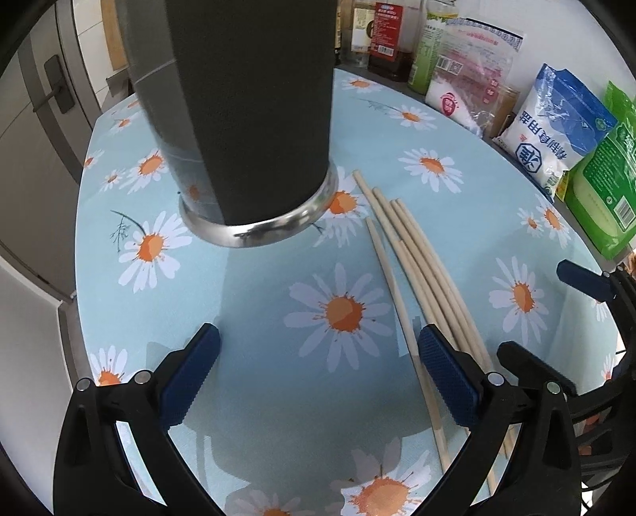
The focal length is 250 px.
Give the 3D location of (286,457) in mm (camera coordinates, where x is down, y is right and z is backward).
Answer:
(93, -14, -85)

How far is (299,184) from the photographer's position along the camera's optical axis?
0.133 m

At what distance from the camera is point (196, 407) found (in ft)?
0.310

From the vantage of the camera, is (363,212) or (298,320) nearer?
(298,320)

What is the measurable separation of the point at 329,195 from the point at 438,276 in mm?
88

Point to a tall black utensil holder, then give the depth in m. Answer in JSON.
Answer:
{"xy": [251, 111], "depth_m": 0.082}

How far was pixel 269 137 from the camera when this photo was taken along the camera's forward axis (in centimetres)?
9.6

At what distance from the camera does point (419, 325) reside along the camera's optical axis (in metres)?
0.120

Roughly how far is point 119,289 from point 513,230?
305 millimetres

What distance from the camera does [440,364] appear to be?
0.286 ft

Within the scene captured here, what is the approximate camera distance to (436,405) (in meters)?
0.098

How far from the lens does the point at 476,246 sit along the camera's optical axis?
0.485 ft

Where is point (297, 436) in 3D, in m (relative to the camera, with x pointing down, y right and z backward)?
(0.082, -0.009, -0.091)

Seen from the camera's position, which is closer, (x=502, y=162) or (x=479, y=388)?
(x=479, y=388)

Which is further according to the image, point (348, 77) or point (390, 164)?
point (348, 77)

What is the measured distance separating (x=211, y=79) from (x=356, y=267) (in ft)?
0.383

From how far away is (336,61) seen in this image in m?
0.339

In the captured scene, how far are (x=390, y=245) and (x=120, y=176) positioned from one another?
26.3cm
